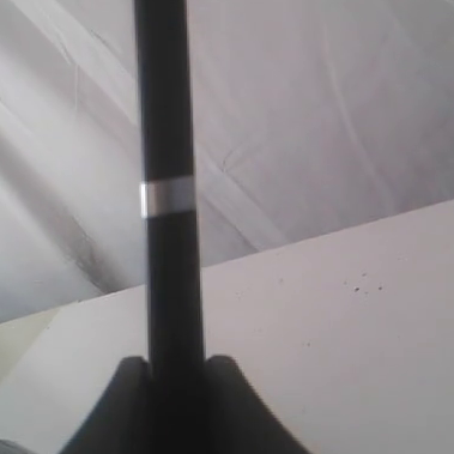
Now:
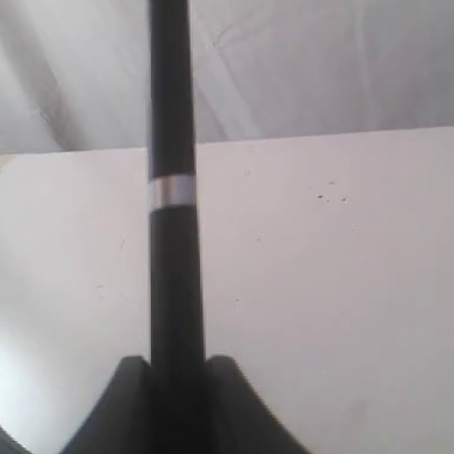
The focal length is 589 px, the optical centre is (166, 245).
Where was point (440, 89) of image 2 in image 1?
[442, 162]
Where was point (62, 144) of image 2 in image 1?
[102, 288]
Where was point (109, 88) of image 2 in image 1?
[133, 227]
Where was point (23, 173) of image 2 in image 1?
[69, 323]
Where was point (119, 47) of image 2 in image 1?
[134, 190]
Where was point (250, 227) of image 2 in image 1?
[295, 333]
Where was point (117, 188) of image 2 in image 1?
hidden
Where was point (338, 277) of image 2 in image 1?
[393, 368]
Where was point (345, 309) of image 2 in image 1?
[409, 400]
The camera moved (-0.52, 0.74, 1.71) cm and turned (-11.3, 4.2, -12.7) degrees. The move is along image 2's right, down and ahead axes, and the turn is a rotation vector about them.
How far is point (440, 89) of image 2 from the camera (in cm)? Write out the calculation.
Match in image 1: (442, 162)
Lens distortion: small
Corrected for the turn = (442, 162) rotated by (11.3, -4.2, 12.7) degrees = (425, 104)
Parallax in x = 425 - 440 = -15 px
Pixels from centre = 425 - 166 = 259 px
Depth = (focal length * move right - pixels from centre * move ahead) / parallax = (589 * (-0.52) - 259 * 1.71) / (-15) = (-306.28 - 442.89) / (-15) = -749.17 / (-15) = 49.9 cm
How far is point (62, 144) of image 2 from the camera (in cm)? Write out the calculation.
Match in image 1: (102, 288)
Lens distortion: small
Corrected for the turn = (102, 288) rotated by (11.3, -4.2, 12.7) degrees = (62, 152)
Parallax in y = 152 - 144 = 8 px, too small to triangulate
Depth ≈ 107.8 cm
